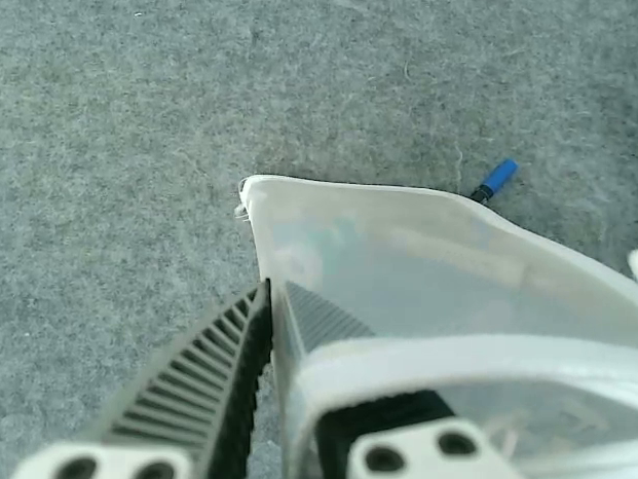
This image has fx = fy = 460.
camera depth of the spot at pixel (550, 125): 28.7 cm.
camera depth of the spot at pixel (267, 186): 27.1 cm.
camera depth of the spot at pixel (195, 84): 28.8 cm.
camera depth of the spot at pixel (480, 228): 26.7 cm.
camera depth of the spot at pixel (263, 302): 13.0 cm.
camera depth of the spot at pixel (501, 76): 29.3 cm.
